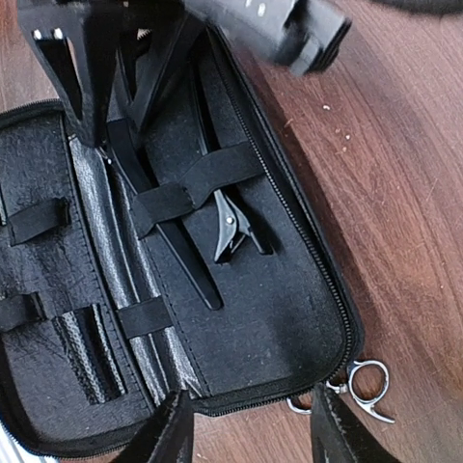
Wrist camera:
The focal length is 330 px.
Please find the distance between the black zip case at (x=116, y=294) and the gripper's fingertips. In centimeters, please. From the fingertips, the distance to the black zip case comes to 10.9 cm.
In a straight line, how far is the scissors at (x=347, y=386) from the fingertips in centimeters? Measured at the fingertips, my distance to the scissors at (x=347, y=386) is 8.9 cm.
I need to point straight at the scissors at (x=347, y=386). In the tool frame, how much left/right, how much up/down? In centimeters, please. The in-plane displacement from the gripper axis to the scissors at (x=347, y=386) amounts to 5.3 cm right and 5.3 cm down.
